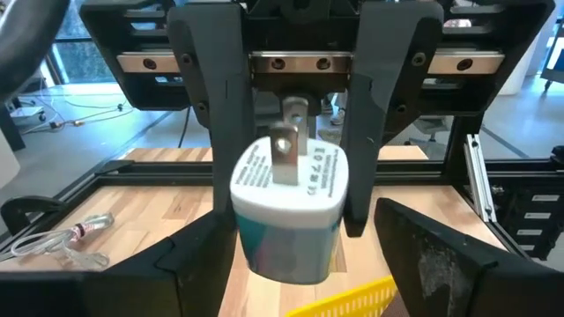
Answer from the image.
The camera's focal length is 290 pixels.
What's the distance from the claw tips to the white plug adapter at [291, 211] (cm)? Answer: 4.1 cm.
